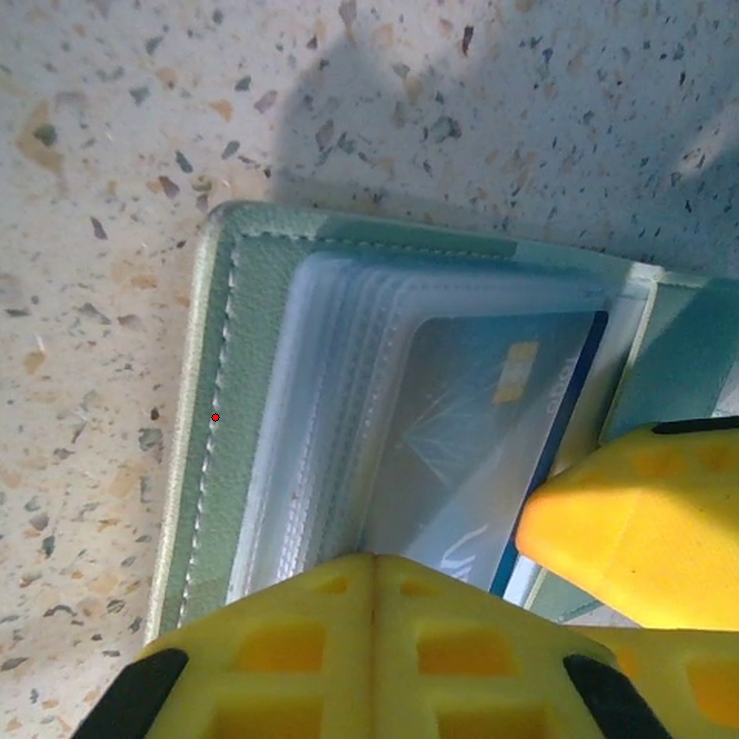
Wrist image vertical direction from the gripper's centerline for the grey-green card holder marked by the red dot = up
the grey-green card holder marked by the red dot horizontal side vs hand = left
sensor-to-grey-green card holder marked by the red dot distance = 7.8 cm
